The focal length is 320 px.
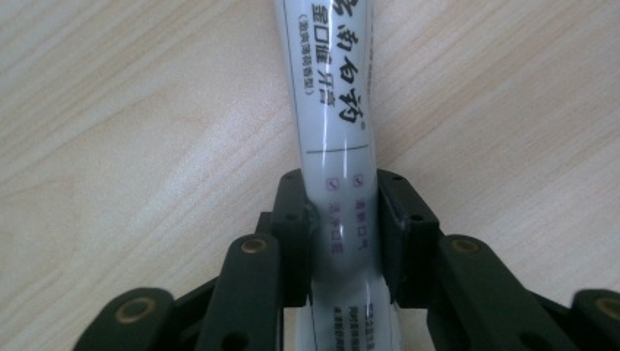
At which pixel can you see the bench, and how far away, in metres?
(132, 125), 0.111 metres

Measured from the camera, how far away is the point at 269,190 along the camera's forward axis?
112 mm

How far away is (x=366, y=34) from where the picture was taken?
0.078 meters

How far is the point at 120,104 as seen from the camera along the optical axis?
0.361 ft

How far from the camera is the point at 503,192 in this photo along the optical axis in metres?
0.110

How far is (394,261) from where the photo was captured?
0.075 meters

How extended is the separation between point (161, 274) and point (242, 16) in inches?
3.75

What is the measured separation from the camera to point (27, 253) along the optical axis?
0.375ft

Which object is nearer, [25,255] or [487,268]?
[487,268]

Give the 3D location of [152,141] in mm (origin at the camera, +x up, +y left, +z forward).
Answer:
(12, 55, 111)

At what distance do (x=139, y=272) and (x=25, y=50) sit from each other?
0.087 m

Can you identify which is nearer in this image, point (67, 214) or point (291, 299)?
point (291, 299)

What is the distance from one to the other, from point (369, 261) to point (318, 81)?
4.7cm

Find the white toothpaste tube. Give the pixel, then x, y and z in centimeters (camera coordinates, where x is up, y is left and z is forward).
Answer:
(332, 110), at (1.6, -0.6, 7.8)

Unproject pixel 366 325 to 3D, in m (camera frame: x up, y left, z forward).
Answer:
(-0.040, -0.015, 0.084)

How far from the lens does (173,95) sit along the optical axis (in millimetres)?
110

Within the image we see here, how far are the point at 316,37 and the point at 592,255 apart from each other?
4.79 inches

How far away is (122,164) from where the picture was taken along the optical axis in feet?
0.366
